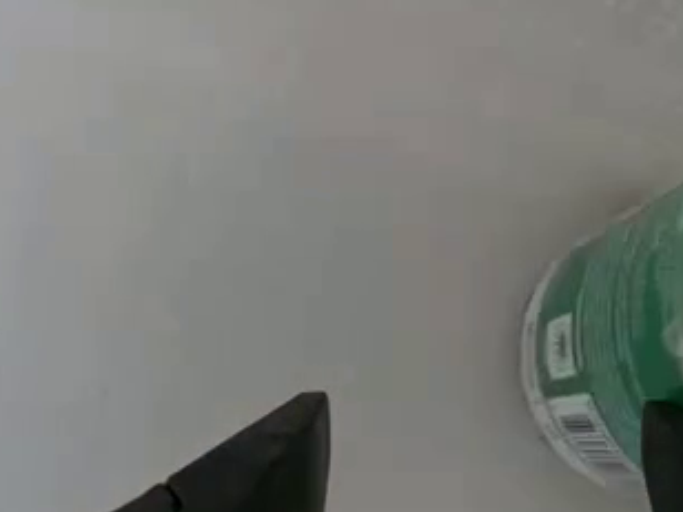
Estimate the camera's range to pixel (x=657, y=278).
around 10.7 centimetres
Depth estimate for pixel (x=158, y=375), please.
around 17.6 centimetres
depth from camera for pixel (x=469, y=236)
around 18.4 centimetres
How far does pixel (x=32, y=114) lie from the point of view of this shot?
around 19.1 centimetres
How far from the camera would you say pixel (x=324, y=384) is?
around 17.5 centimetres
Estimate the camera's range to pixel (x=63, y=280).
around 18.1 centimetres
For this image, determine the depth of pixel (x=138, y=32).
around 19.7 centimetres
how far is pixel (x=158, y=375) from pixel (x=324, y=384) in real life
around 3.9 centimetres
